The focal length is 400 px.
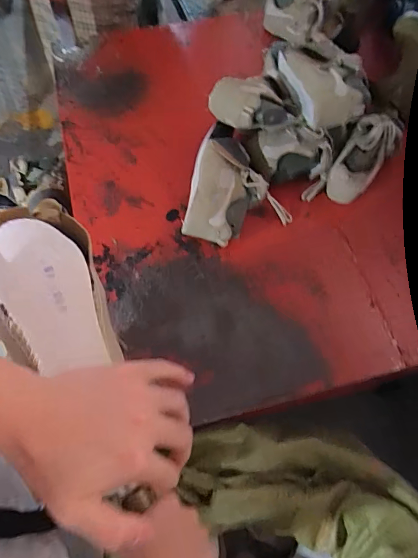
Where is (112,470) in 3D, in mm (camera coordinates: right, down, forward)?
(-66, 130, 271)

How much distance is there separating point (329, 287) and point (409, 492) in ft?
1.462

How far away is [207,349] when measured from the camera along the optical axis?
2.280ft

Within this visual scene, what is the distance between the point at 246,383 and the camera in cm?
67.0

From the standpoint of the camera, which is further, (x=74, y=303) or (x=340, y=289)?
(x=340, y=289)

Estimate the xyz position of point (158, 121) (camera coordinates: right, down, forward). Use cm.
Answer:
(-11.4, -35.5, 90.2)

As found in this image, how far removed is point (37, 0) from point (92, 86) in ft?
0.977

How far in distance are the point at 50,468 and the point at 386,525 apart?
0.747 metres

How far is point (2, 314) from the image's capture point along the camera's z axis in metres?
0.354

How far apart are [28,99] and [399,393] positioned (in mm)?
2150

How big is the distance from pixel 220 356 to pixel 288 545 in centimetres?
56.5

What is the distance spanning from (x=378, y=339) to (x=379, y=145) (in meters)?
0.356

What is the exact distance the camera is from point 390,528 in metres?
0.755

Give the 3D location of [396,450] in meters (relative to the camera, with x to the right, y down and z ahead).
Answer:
(0.609, 0.555, 1.294)

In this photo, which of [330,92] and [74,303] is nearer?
[74,303]

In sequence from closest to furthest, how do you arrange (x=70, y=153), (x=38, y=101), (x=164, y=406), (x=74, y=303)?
(x=164, y=406) < (x=74, y=303) < (x=70, y=153) < (x=38, y=101)

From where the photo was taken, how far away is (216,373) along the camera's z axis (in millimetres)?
674

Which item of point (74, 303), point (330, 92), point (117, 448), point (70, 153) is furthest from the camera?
point (70, 153)

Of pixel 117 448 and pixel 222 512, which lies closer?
pixel 117 448

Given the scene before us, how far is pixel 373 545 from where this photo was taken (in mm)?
750

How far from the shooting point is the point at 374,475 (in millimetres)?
809

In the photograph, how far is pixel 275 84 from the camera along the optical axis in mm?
820

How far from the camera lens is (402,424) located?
4.299 feet
